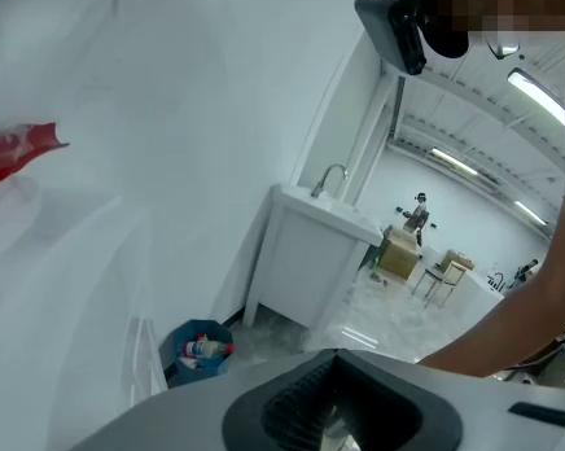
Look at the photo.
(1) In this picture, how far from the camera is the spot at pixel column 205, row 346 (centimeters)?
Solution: 61.5 cm
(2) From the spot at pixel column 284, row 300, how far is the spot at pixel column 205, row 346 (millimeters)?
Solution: 513 mm
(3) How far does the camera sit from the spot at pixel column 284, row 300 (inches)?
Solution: 40.8 in
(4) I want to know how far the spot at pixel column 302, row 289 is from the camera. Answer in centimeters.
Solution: 99.1 cm
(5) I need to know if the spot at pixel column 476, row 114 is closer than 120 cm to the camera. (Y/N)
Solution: N
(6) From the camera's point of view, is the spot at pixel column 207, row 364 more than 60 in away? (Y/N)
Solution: N
